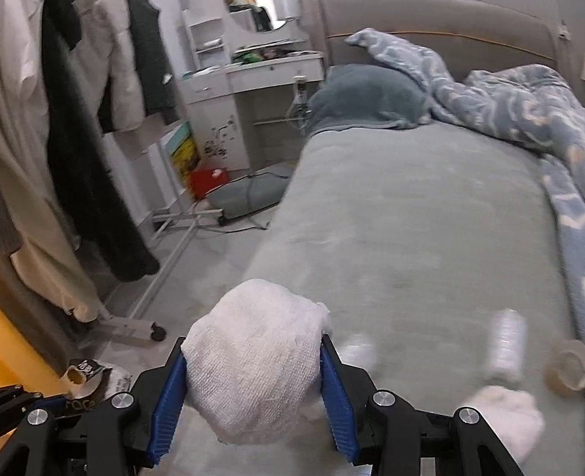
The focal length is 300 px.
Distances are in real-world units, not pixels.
Between the spot at pixel (11, 321) and the spot at pixel (204, 79), the distance is 55.5 inches.
Ranking the spot at pixel (21, 277) and the spot at pixel (386, 109) by depth, the farther comes out as the spot at pixel (386, 109).
The spot at pixel (251, 11) appears at a camera distance of 55.1 inches.
The photo places the spot at pixel (249, 223) at a depth of 52.1 inches.
Comparing the spot at pixel (204, 79) with the spot at pixel (106, 162), the object at greater depth is the spot at pixel (204, 79).
As far as I can tell, the spot at pixel (11, 321) is 19.4 inches from the camera.
The straight-line distance between the spot at pixel (251, 11) and the spot at pixel (21, 277) is 69.0 inches.
